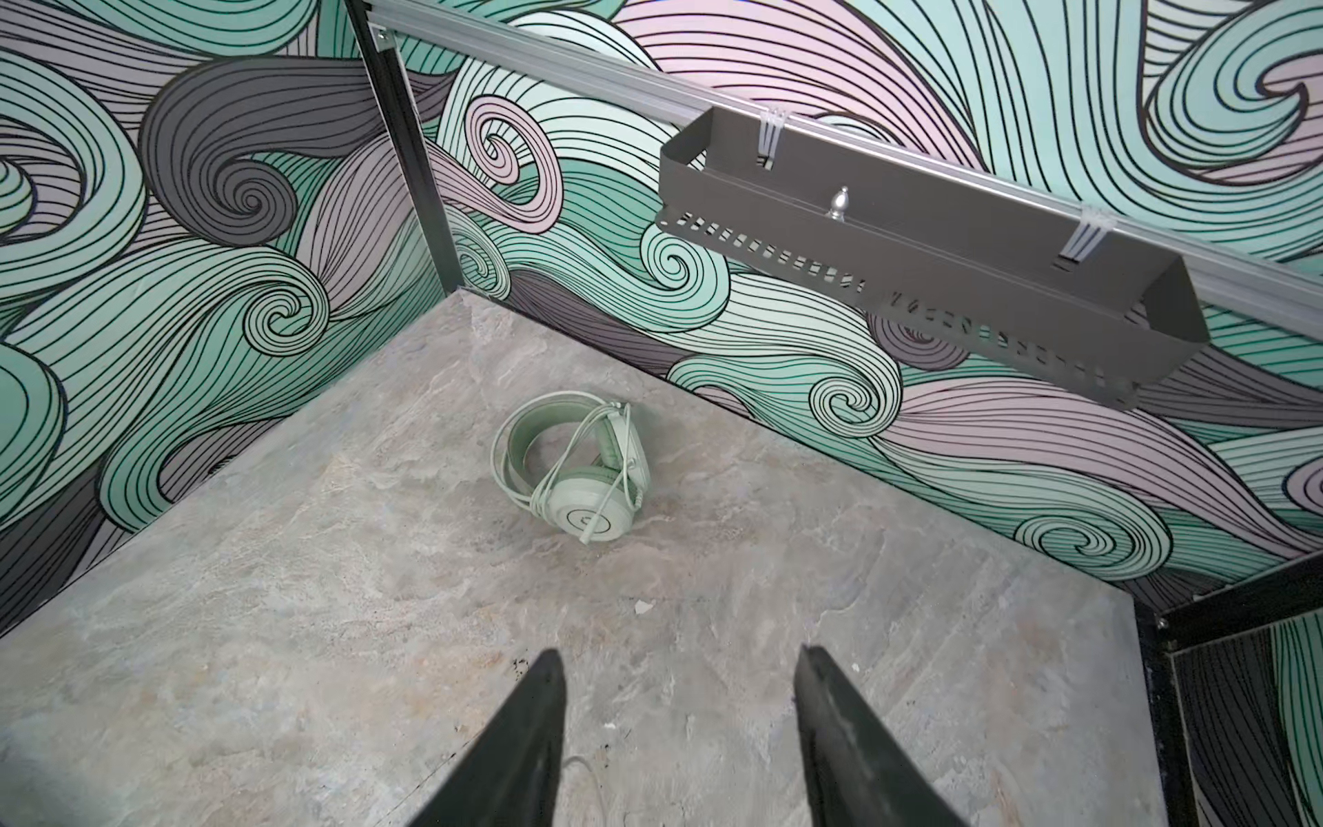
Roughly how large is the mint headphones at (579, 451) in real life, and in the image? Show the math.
Actual span: about 16.4 cm
Opposite edges: (541, 518), (609, 401)
Span in pixels = sqrt((609 - 541)^2 + (518 - 401)^2) = 135 px
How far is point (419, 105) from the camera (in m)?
0.671
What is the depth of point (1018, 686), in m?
0.530
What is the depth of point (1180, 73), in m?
0.327
